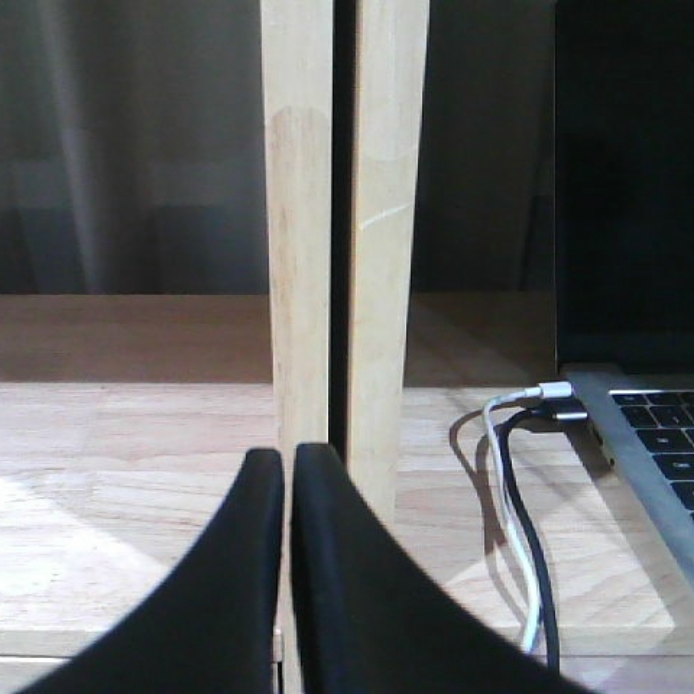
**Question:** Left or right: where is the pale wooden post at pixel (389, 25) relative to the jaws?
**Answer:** right

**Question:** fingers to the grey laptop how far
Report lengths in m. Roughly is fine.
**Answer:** 0.39 m

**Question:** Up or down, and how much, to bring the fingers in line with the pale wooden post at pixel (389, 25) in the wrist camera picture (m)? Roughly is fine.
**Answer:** up by 0.07 m

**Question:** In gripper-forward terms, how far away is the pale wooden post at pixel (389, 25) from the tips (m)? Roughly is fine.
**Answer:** 0.09 m

